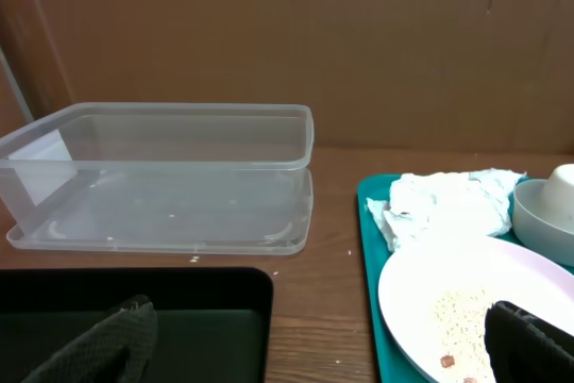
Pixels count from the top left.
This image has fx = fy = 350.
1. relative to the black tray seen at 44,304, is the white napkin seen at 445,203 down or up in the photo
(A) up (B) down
(A) up
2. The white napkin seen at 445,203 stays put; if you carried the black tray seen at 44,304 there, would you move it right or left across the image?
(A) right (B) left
(A) right
